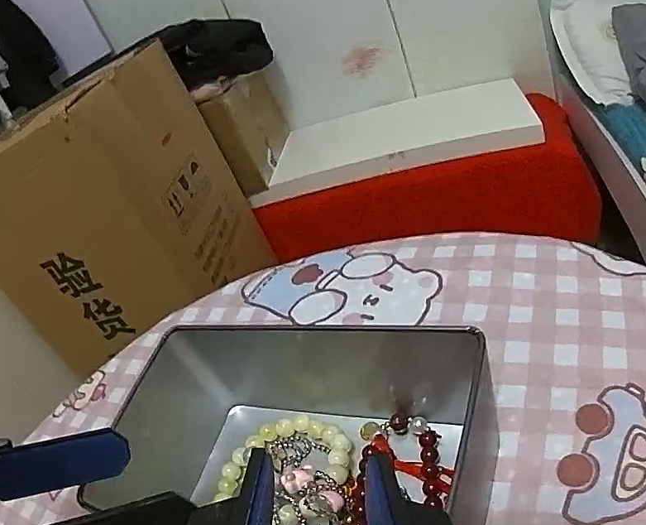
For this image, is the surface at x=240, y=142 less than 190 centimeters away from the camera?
yes

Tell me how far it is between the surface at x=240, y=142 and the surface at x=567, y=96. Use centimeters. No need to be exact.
79 centimeters

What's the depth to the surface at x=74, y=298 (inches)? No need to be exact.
35 inches

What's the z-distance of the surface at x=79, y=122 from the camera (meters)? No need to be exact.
0.66 meters

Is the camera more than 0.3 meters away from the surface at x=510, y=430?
no

